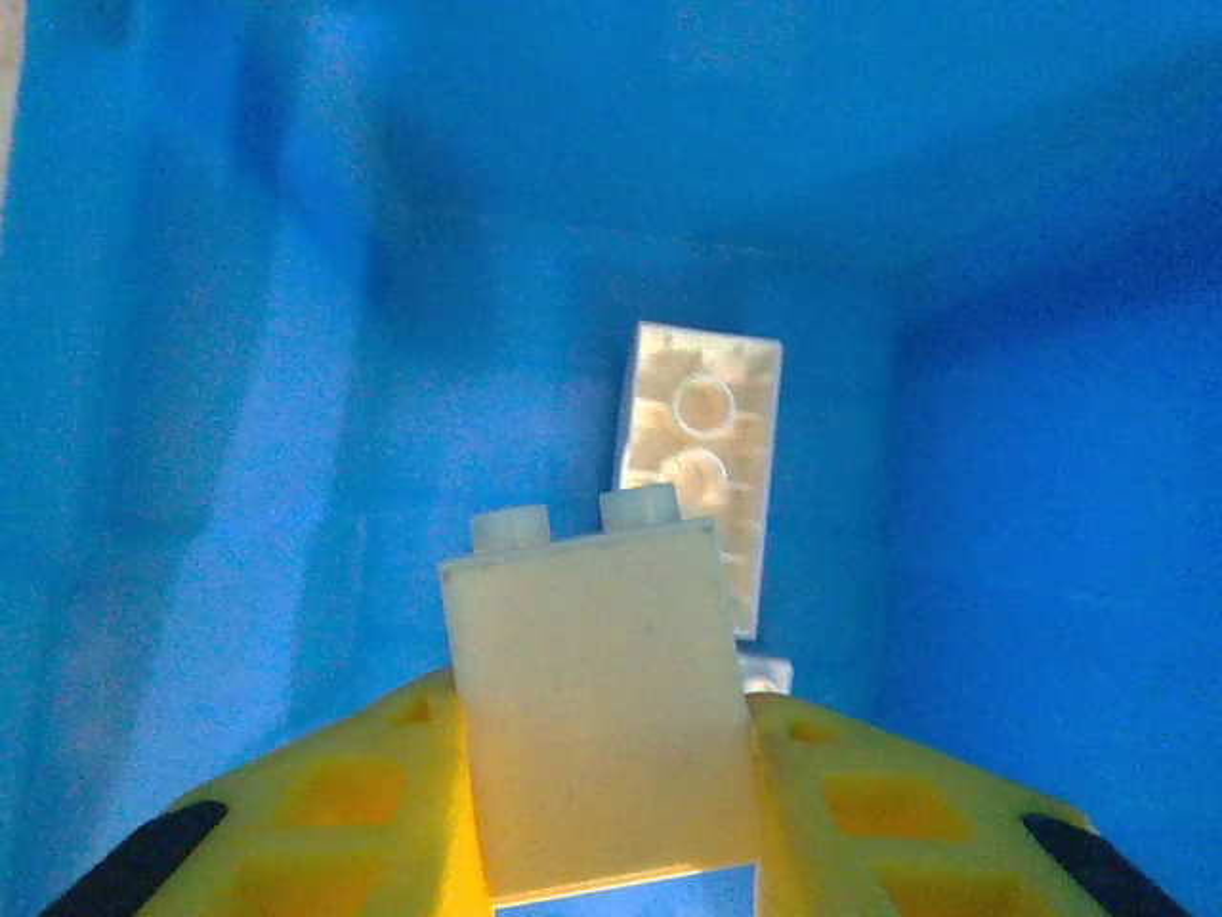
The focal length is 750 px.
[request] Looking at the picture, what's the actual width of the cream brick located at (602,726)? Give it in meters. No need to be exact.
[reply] Close to 0.03 meters.
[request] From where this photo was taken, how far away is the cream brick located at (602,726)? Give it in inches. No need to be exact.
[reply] It's about 3 inches away.
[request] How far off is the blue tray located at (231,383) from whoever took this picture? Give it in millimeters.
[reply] Somewhere near 101 millimeters.
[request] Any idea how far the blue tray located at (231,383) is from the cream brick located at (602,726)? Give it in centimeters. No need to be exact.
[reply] I'd say 7 centimeters.
